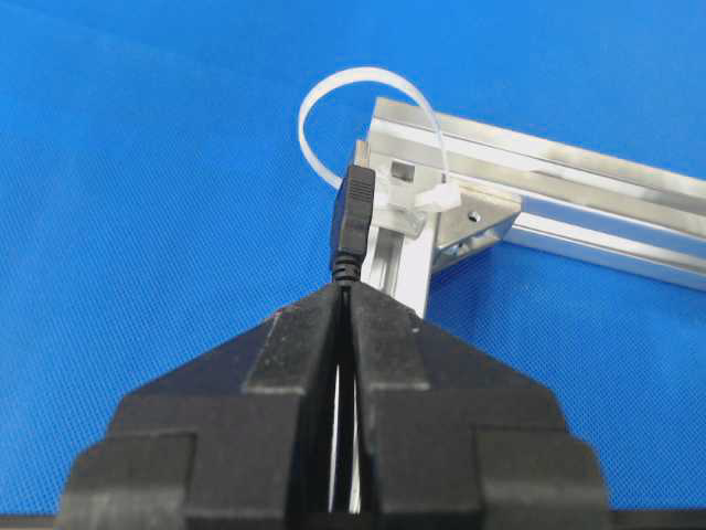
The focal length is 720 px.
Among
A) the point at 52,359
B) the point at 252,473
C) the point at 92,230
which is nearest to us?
the point at 252,473

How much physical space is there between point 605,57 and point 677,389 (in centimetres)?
17.4

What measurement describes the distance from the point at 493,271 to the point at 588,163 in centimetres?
5.2

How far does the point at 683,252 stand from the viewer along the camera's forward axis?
0.852 ft

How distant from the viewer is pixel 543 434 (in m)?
0.083

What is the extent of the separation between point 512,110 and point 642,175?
72mm

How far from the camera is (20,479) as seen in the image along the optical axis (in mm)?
197

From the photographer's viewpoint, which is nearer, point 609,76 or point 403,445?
point 403,445

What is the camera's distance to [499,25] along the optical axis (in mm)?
346

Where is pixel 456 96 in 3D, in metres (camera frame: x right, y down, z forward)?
(0.047, -0.078, 0.312)

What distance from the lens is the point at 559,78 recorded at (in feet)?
1.087

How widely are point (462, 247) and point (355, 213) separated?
0.333ft

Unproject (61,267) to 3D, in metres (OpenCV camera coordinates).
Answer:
(-0.094, -0.002, 0.234)

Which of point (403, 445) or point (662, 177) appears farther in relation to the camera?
point (662, 177)

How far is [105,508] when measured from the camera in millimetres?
72

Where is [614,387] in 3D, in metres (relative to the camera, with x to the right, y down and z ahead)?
(0.091, 0.038, 0.246)

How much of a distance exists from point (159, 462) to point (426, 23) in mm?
298

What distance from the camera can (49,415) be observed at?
207mm

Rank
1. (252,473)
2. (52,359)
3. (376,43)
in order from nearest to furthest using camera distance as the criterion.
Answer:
(252,473), (52,359), (376,43)

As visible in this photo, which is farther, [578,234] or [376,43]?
[376,43]

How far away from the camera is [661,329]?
0.262 m

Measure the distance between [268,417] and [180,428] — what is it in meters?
0.010

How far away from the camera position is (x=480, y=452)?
0.264 feet
